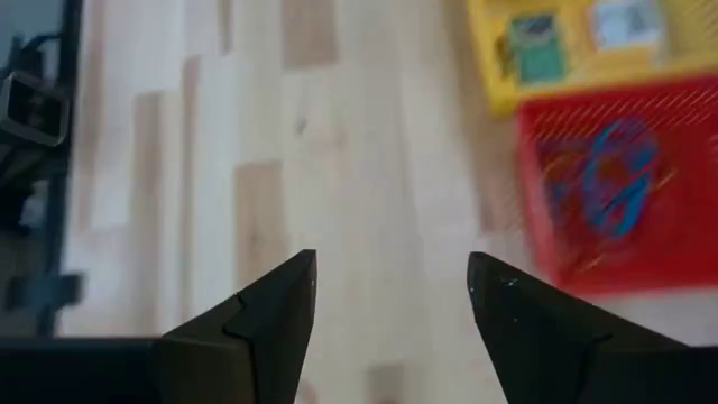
The red basket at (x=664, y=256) on the left side of the tool? Answer in JSON.
=> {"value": false}
After going 20cm forward, am I still short of the red basket? Answer in JSON.
=> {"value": false}
